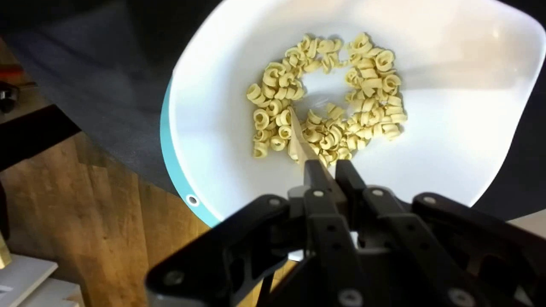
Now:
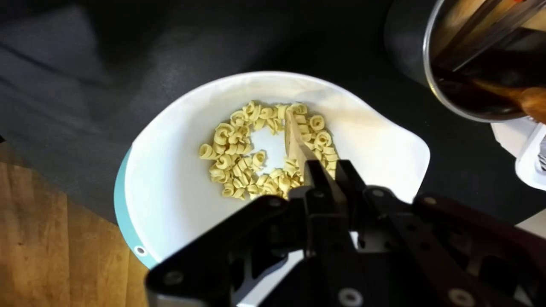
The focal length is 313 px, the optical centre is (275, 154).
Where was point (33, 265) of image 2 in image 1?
[117, 256]
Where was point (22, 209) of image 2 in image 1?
[103, 206]
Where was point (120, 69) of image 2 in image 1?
[160, 23]
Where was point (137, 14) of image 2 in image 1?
out of view
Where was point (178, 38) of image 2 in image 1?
out of view
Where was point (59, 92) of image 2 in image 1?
[107, 59]
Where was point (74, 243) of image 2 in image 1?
[150, 235]
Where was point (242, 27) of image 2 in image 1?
out of view
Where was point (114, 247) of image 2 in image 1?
[185, 236]
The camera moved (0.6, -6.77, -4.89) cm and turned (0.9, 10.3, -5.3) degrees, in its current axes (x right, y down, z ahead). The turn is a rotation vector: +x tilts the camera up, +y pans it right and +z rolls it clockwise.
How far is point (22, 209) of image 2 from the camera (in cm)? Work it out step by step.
Same point in image 1: (103, 206)
Lens distortion: small
Corrected for the turn = (103, 206) rotated by (-0.9, -10.3, 5.3) degrees = (15, 197)
Parallax in y = 197 - 209 = -12 px
Pixels from centre = 197 - 154 = 43 px
Depth = (focal length · move down - pixels from centre · move ahead) / parallax = (313 · (-6.77) - 43 · (-4.89)) / (-12) = (-2119.01 - (-210.27)) / (-12) = -1908.74 / (-12) = 159.1 cm
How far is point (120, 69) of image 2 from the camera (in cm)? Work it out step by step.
Same point in image 1: (160, 23)
Lens distortion: small
Corrected for the turn = (160, 23) rotated by (-0.9, -10.3, 5.3) degrees = (106, 4)
Parallax in y = 4 - 69 = -65 px
Pixels from centre = 4 - 154 = -150 px
Depth = (focal length · move down - pixels from centre · move ahead) / parallax = (313 · (-6.77) - (-150) · (-4.89)) / (-65) = (-2119.01 - 733.5) / (-65) = -2852.51 / (-65) = 43.9 cm
